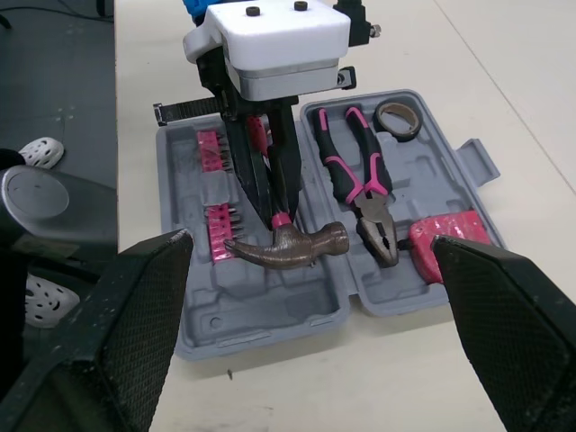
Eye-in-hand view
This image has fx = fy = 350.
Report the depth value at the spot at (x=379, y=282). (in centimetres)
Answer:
26.0 centimetres
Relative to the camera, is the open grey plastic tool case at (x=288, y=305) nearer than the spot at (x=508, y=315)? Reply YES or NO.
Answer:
NO
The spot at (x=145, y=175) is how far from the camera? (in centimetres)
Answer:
30.1 centimetres
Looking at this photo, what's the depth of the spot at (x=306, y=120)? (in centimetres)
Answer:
30.8 centimetres
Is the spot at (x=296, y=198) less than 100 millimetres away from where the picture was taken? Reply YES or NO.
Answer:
NO
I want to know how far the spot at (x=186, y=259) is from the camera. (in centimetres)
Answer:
9.7 centimetres
